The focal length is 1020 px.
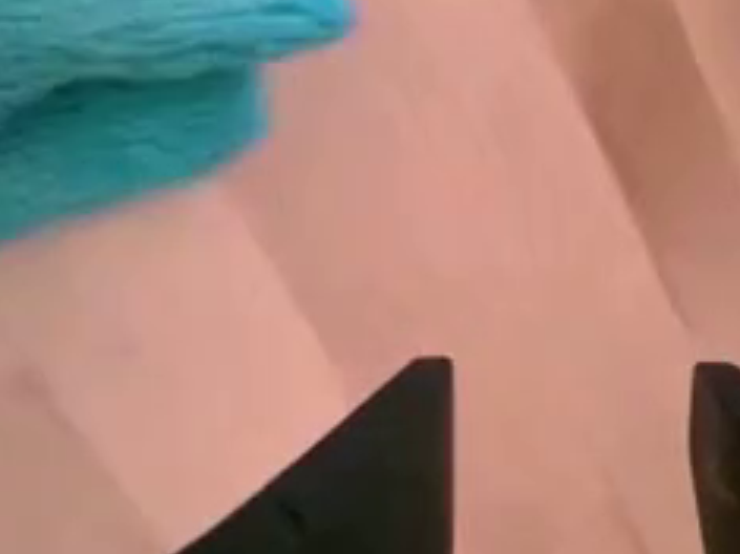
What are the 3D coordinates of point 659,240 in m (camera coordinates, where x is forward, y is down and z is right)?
(0.272, -0.010, 0.079)

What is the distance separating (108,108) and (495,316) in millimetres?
103

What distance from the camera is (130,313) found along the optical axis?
0.19m

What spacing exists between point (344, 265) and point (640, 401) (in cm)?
9.8

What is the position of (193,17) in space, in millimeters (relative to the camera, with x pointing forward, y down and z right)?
(168, -42, -28)

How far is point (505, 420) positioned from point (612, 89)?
90 mm

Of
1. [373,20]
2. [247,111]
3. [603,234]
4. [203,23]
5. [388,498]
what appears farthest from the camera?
[603,234]

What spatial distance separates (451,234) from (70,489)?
95mm

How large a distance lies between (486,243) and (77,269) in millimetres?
93

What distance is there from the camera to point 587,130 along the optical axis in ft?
0.84

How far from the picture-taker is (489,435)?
9.41 inches

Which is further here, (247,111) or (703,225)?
(703,225)

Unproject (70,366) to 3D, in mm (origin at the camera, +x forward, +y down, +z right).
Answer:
(186, 15, -51)

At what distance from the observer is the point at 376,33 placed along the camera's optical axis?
8.69 inches

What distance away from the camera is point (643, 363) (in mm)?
268

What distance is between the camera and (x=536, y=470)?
24.7cm

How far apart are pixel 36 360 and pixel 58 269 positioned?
1.6 cm

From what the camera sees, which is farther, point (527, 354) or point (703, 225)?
point (703, 225)

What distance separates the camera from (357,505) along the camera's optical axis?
7.3cm

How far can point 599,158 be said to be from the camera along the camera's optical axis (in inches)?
10.19

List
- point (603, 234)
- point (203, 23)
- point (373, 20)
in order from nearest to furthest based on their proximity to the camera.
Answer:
point (203, 23), point (373, 20), point (603, 234)

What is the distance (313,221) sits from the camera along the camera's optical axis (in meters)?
0.21
